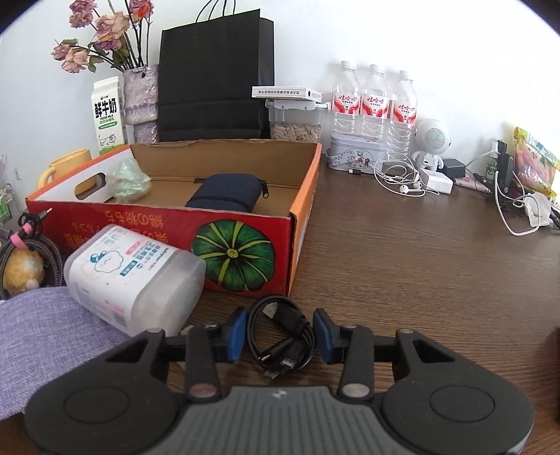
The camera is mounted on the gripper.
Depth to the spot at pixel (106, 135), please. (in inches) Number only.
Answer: 19.0
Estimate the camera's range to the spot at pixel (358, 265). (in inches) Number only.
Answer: 8.9
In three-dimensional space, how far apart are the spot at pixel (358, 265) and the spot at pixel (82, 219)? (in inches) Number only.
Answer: 9.9
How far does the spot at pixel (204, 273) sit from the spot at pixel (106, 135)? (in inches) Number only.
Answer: 22.5
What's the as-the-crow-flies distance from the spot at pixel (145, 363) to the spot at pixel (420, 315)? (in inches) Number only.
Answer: 7.3
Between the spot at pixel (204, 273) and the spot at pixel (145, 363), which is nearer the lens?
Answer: spot at pixel (145, 363)
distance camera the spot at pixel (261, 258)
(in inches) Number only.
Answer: 6.4
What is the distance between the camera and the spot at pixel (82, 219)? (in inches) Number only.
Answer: 7.0
